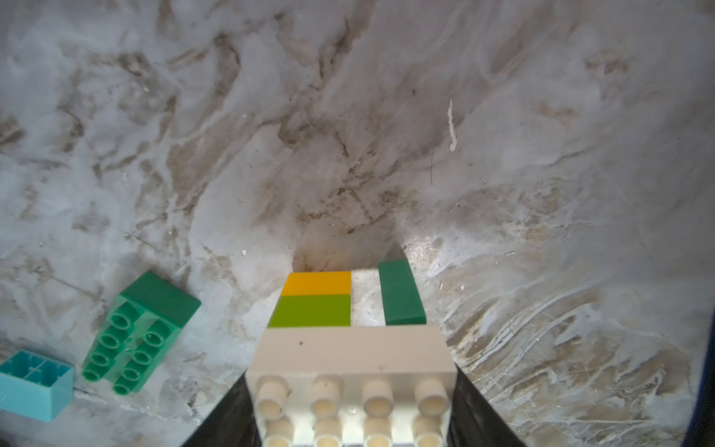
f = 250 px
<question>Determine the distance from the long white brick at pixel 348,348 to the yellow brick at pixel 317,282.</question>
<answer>~4.1cm</answer>
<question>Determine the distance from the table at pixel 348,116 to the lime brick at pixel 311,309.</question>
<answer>~7.4cm</answer>
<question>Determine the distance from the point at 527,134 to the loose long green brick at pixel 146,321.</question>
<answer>~19.0cm</answer>
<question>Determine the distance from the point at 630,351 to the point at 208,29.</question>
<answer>~26.5cm</answer>
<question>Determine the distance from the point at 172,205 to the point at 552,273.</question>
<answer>~19.0cm</answer>
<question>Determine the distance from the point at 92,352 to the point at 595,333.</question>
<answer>~27.5cm</answer>
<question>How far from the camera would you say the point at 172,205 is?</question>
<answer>~11.8cm</answer>
